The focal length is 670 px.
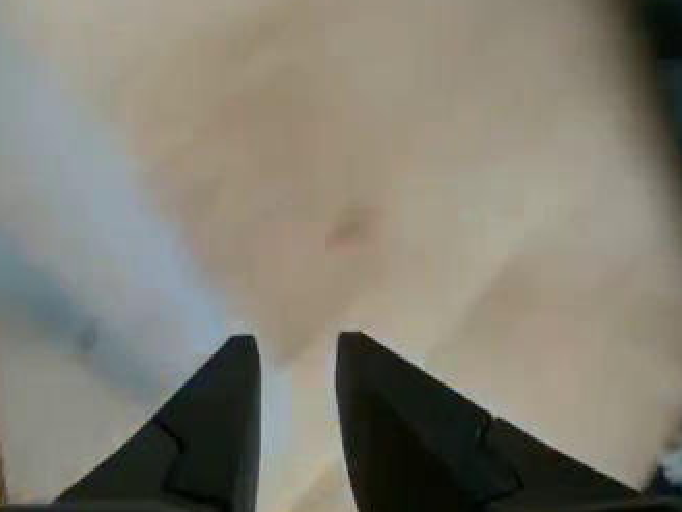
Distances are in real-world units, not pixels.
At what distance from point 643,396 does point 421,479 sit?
13.68 inches

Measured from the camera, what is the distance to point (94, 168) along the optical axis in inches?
7.34

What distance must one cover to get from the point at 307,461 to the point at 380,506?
16.6 cm

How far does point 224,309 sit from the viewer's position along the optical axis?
0.717 ft

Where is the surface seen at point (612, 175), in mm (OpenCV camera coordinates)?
(129, -40, 349)

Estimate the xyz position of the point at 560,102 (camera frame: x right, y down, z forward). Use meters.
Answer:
(0.097, -0.069, 0.319)

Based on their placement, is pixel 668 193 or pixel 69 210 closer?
pixel 69 210

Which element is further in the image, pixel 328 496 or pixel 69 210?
pixel 328 496

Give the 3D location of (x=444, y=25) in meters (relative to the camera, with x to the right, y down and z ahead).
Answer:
(0.039, -0.090, 0.270)

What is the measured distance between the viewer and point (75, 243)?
0.185 m

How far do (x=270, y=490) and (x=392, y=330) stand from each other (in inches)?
2.99

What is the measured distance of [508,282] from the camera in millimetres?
308

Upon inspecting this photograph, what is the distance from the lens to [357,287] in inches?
10.02

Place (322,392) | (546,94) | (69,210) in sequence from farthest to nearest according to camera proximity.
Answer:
(546,94) > (322,392) > (69,210)

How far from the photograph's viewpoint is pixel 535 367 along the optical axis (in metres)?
0.326

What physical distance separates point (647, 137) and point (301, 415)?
0.238 m

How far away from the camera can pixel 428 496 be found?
2.87 inches

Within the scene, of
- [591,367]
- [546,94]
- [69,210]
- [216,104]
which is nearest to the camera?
[69,210]

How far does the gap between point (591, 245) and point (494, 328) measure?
0.247 feet

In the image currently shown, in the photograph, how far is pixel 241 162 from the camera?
218 millimetres

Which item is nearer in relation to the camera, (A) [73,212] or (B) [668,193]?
(A) [73,212]

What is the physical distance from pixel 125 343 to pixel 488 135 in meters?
0.174

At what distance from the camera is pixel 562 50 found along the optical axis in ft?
1.039
